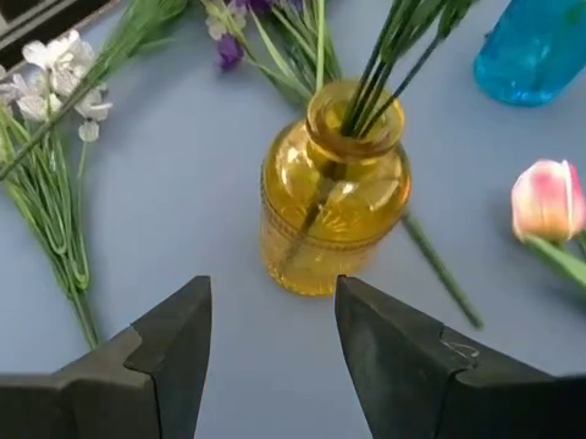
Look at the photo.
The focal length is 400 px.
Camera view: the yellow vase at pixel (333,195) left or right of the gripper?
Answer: right
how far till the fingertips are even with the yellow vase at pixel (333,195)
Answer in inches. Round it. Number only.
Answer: 2
